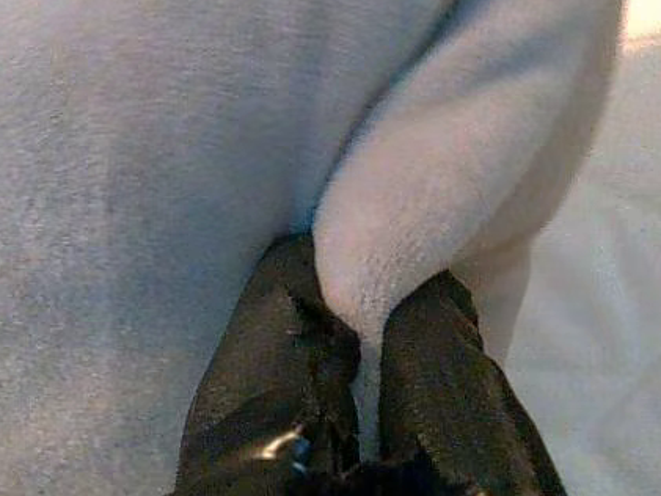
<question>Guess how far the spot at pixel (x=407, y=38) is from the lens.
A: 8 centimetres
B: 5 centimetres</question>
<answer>A</answer>
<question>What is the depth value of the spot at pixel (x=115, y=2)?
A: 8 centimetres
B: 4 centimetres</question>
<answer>A</answer>
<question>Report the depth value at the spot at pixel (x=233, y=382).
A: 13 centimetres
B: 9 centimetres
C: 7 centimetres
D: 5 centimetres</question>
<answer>C</answer>
